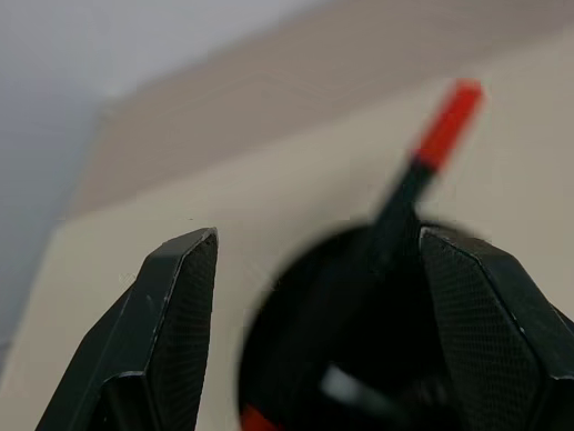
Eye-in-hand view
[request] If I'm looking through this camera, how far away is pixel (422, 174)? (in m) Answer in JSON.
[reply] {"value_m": 0.13}
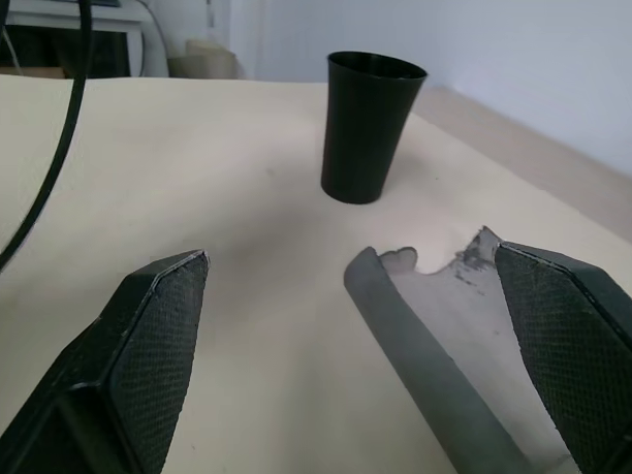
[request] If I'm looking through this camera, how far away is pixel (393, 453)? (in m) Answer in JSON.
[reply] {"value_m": 0.18}
